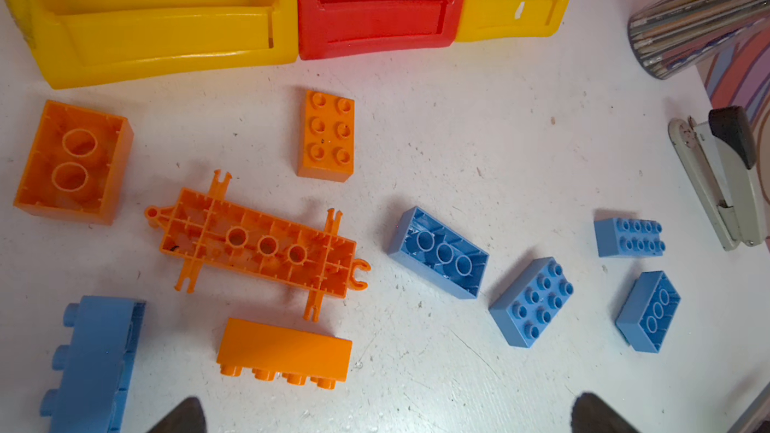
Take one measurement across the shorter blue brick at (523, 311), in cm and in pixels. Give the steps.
Real span ≈ 6.6 cm
Opposite edges: (503, 334), (562, 269)
Span in the image = √((562 - 503)² + (334 - 269)²) = 88 px
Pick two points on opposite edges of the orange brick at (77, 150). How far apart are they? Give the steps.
Real span ≈ 5.0 cm
Opposite edges: (62, 219), (87, 109)
Span in the image = √((87 - 62)² + (219 - 109)²) = 113 px
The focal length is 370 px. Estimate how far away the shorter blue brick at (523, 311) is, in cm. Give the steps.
Distance from the camera = focal length · real span / span in the image = 370 · 6.6 / 88 = 27.8 cm
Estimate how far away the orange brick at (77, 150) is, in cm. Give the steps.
Distance from the camera = focal length · real span / span in the image = 370 · 5.0 / 113 = 16.4 cm
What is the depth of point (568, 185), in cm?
33.9
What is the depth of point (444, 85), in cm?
30.2
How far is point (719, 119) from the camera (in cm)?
39.0
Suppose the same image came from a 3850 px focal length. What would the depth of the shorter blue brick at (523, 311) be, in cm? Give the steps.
Distance from the camera = focal length · real span / span in the image = 3850 · 6.6 / 88 = 288.8 cm
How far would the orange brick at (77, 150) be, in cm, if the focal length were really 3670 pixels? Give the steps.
Distance from the camera = focal length · real span / span in the image = 3670 · 5.0 / 113 = 162.4 cm
